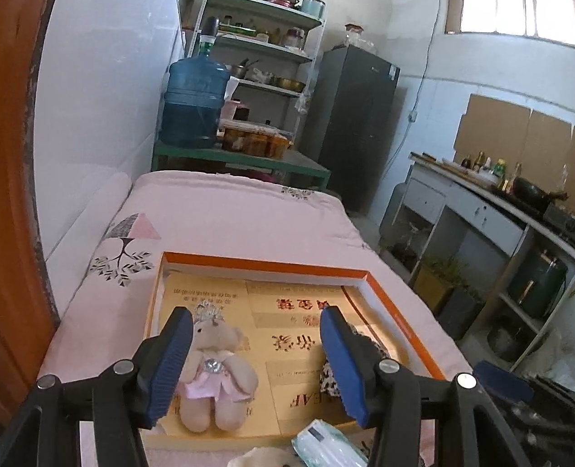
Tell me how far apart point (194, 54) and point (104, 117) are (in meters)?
2.022

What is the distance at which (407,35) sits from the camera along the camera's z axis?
2056 millimetres

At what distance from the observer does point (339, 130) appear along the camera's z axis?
2.179m

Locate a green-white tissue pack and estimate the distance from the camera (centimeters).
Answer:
(327, 451), 12.0 centimeters

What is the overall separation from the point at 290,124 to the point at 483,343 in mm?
2191

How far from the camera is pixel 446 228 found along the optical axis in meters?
1.386

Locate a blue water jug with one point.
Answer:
(194, 100)

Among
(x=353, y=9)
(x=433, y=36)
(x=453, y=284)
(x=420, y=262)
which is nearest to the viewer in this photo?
(x=453, y=284)

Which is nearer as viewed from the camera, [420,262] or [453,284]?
[453,284]

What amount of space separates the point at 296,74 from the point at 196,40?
0.957 metres

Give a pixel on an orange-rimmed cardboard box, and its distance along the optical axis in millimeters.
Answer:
(271, 264), 361 millimeters

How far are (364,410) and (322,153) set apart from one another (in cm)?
228.8

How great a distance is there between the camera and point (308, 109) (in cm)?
239.2

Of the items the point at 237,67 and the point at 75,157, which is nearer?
the point at 75,157

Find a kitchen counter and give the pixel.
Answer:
(502, 214)

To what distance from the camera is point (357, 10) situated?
2114mm

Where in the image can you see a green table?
(244, 159)

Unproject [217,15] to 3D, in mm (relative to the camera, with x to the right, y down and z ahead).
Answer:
(-544, -1912, 1818)

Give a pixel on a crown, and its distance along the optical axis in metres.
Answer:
(208,313), 0.235 metres

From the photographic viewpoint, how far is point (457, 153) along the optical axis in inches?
67.63

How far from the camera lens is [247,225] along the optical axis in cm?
52.2

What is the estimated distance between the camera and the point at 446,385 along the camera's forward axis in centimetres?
6.9

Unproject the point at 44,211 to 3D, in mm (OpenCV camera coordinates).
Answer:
(-212, -21, 174)
